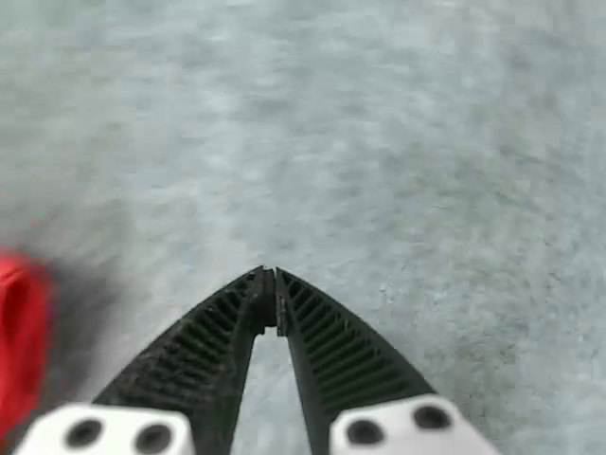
The distance from the camera to pixel (x=67, y=431) is 7.2 cm.
The scene depth at pixel (x=467, y=177) is 18.8 cm.
In this image, the depth of pixel (x=282, y=383) is roughly 18.6 cm.
